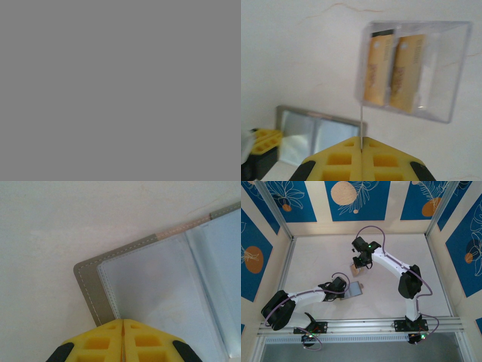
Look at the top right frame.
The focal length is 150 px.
1. which is nearer, the spot at (366, 85) or the card holder at (321, 136)
Use a full sentence.
Of the spot at (366, 85) and the card holder at (321, 136), the lower depth value goes to the spot at (366, 85).
2. Where along the depth axis is the spot at (322, 97), counting from the camera? Use a full sentence.
The spot at (322, 97) sits 9.7 inches from the camera.
3. The card holder at (321, 136) to the spot at (255, 167), how far? Use a full sentence.
Measured point to point, the card holder at (321, 136) and the spot at (255, 167) are 3.7 inches apart.
4. What depth does the camera see the spot at (291, 131) at? Use a full sentence.
The estimated depth of the spot at (291, 131) from the camera is 10.4 inches.
